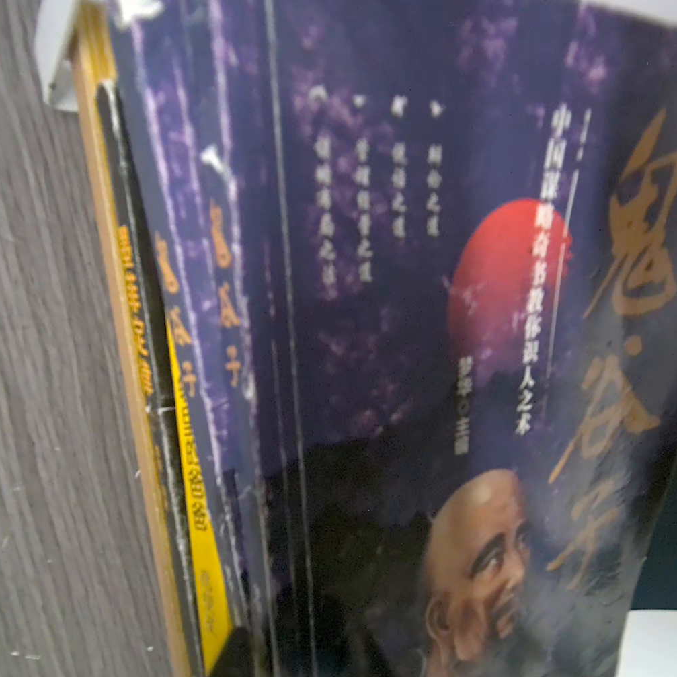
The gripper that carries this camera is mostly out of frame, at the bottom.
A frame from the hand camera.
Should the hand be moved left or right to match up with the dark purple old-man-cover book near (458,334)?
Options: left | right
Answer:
right
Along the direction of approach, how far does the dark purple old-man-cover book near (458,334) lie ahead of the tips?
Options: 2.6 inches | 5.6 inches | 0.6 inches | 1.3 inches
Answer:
0.6 inches
